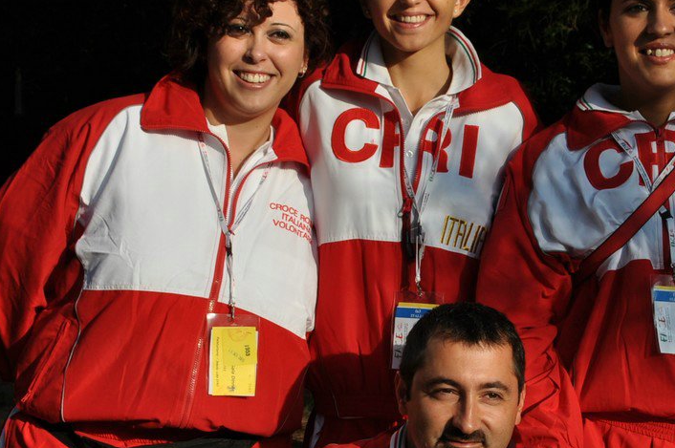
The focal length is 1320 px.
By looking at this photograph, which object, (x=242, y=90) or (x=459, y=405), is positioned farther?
(x=242, y=90)

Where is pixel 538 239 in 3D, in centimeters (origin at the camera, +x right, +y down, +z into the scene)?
(52, 4, 342)

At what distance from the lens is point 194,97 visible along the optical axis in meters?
3.71

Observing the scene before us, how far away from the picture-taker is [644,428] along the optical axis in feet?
10.7

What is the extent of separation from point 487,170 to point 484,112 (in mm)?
175

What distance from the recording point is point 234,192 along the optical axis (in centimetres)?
365

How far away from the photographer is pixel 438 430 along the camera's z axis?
10.1ft

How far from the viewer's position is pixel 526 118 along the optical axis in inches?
151

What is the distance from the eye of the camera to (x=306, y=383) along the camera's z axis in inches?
151

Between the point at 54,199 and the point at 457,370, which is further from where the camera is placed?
the point at 54,199

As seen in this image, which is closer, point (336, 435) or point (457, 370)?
point (457, 370)

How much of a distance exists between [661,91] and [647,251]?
43 cm

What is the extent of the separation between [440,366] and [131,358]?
856 millimetres

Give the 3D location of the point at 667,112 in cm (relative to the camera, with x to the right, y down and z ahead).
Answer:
(87, -30, 346)

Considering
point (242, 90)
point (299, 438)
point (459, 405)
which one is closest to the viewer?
point (459, 405)

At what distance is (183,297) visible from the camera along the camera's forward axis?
11.5 feet

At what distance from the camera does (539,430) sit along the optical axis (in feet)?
10.6

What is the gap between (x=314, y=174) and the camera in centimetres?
379

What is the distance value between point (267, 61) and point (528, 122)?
788 mm

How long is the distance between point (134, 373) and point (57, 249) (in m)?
0.42

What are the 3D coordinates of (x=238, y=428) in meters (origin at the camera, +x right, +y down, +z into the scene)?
(-0.26, 0.55, 3.55)

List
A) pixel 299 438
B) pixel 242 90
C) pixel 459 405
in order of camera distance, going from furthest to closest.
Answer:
pixel 299 438 > pixel 242 90 > pixel 459 405

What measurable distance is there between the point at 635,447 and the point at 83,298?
1485 millimetres
